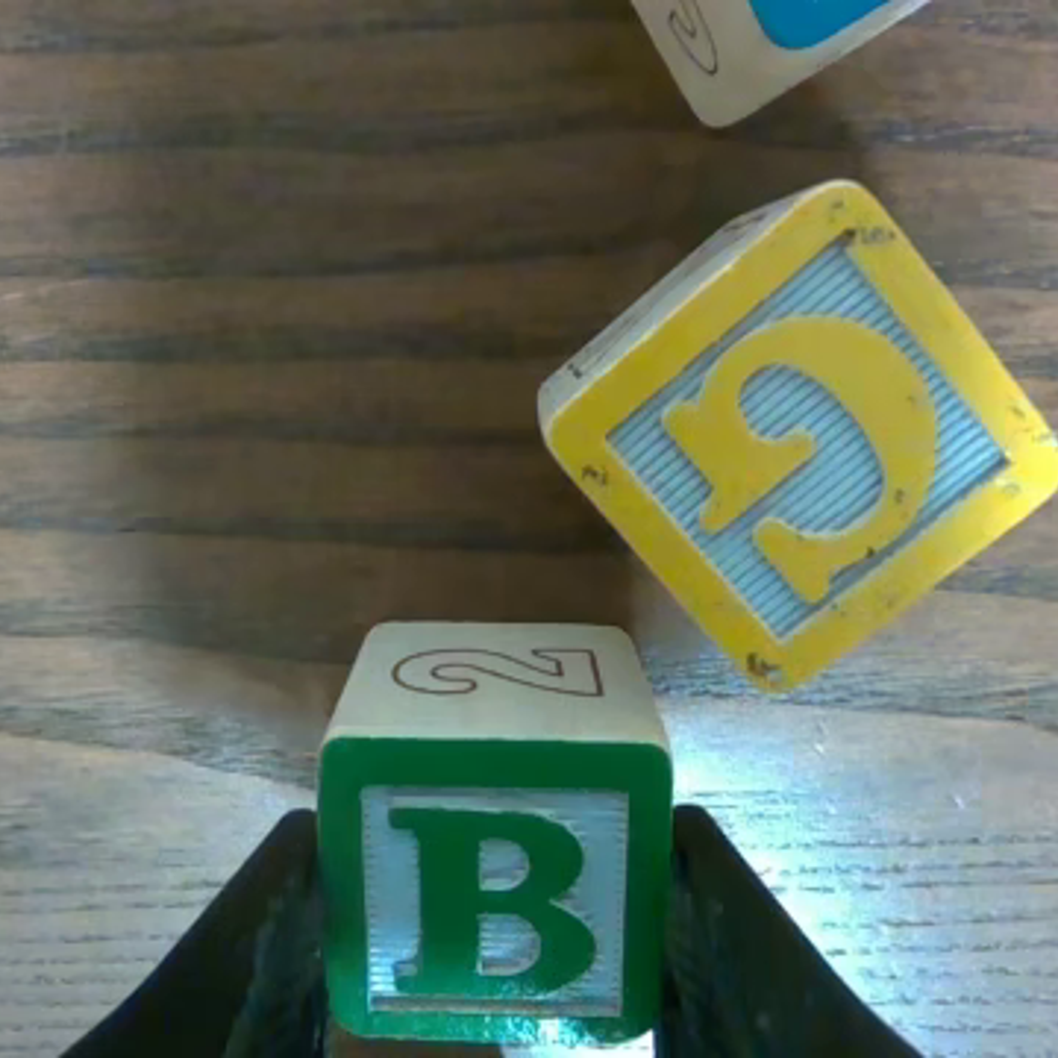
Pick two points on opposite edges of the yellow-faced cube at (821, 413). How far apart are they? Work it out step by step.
Actual span: about 3.0 cm
Edge pixels: (641, 555), (958, 307)
Span in the image = sqrt((958 - 641)^2 + (555 - 307)^2) = 402 px
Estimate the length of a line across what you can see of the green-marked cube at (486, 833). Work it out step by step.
Actual span: about 2.9 cm
Edge pixels: (321, 833), (668, 833)
Span in the image = 668 - 321 = 347 px
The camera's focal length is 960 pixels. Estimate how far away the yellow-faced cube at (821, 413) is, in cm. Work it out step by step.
Distance from the camera = focal length * actual span / span in the image = 960 * 3.0 / 402 = 7.2 cm
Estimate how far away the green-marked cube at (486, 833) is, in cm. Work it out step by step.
Distance from the camera = focal length * actual span / span in the image = 960 * 2.9 / 347 = 8.0 cm
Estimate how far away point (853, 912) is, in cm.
11.6
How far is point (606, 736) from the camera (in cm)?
7.9
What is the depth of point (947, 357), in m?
0.071
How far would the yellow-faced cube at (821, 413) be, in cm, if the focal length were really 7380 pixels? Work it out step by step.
Distance from the camera = focal length * actual span / span in the image = 7380 * 3.0 / 402 = 55.1 cm
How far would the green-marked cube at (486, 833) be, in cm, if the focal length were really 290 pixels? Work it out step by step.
Distance from the camera = focal length * actual span / span in the image = 290 * 2.9 / 347 = 2.4 cm
